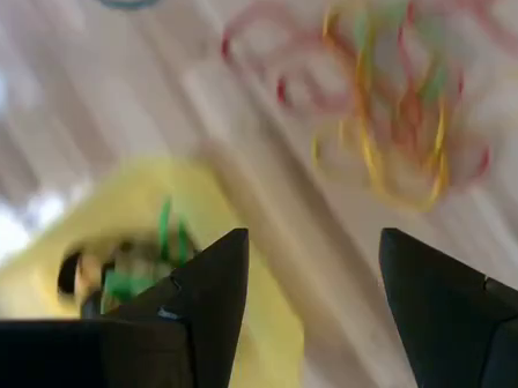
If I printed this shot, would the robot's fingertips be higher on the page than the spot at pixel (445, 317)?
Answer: Yes.
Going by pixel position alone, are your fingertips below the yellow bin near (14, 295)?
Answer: No.
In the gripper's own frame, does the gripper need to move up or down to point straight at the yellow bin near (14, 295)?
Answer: Down.
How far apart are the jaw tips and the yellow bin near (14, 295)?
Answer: 376 millimeters.
